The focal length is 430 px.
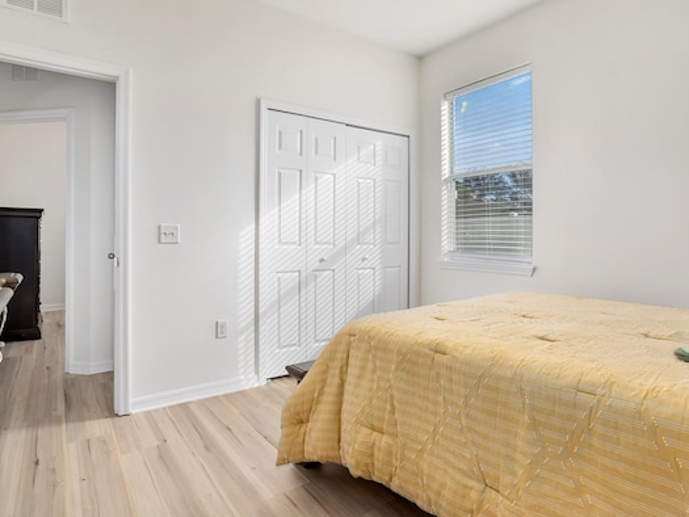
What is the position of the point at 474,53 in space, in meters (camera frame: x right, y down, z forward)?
(1.03, -1.63, 3.40)

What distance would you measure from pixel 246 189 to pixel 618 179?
7.71ft

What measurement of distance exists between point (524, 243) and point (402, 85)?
173cm

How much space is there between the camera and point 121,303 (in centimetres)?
251

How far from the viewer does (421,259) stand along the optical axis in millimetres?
3941

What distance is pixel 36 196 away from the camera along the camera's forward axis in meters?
5.82

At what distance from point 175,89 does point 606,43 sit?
2.67 metres

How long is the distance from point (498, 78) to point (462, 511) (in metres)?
3.00

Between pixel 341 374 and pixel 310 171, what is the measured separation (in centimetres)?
190

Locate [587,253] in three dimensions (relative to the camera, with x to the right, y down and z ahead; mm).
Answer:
(1556, -30, 2765)

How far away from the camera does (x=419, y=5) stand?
3.01 metres

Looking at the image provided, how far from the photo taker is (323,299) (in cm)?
336

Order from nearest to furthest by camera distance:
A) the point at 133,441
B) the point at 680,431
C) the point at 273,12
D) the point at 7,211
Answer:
the point at 680,431
the point at 133,441
the point at 273,12
the point at 7,211

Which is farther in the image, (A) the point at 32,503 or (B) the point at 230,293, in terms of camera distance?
(B) the point at 230,293

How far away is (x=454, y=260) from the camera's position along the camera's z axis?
3.66m

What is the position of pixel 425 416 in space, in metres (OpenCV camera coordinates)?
(0.26, 0.51, 1.40)

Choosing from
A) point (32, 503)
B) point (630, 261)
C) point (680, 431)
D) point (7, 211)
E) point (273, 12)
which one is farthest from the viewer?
point (7, 211)

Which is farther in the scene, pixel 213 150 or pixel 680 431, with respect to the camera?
pixel 213 150

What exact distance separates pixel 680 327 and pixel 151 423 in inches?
98.9

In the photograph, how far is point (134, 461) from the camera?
1958 mm

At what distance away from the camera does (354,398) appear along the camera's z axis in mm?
1624

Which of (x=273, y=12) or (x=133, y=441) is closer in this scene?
(x=133, y=441)

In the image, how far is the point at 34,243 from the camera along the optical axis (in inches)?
172
